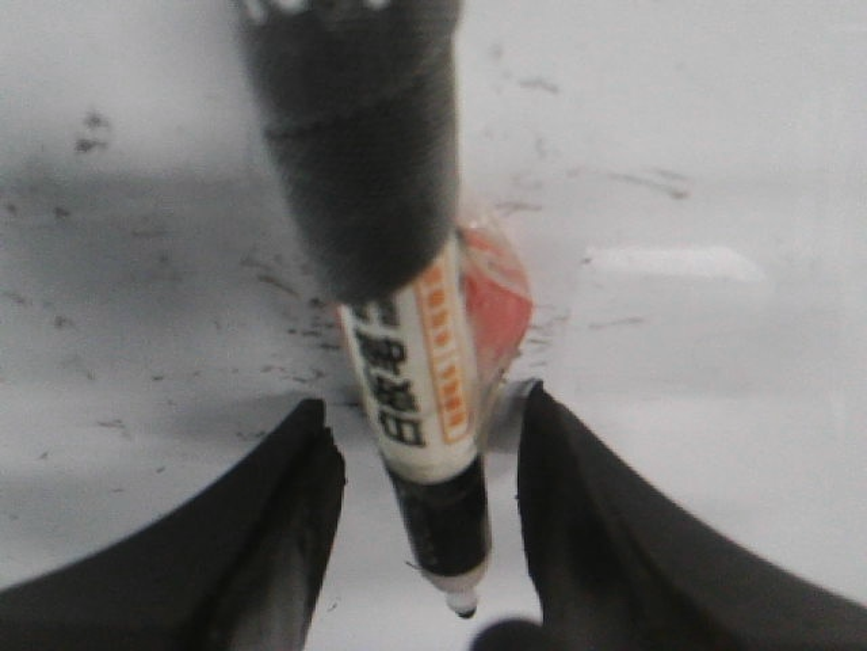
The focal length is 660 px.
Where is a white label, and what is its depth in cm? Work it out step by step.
Location: (411, 349)
Edge pixels: (357, 375), (473, 356)
Size in the image = √((473 - 357)² + (375 - 356)²) = 118 px
Real size ≈ 1.6 cm
Distance = focal length · real size / size in the image = 660 · 1.6 / 118 = 8.9 cm
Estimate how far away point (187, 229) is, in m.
0.10
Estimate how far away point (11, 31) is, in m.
0.08
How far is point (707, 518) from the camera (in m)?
0.15
